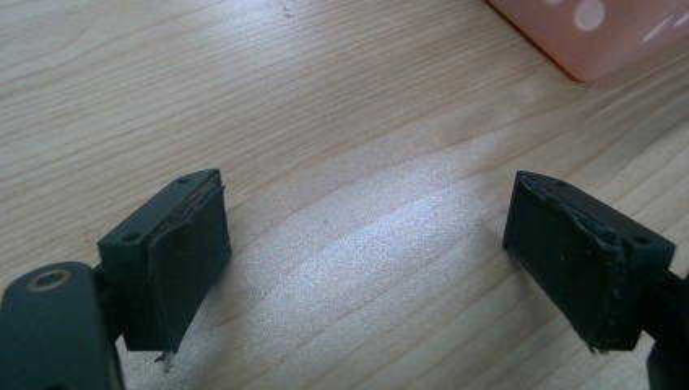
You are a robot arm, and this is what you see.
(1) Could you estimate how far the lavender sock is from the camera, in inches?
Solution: lavender sock not visible
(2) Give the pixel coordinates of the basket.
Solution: (585, 31)
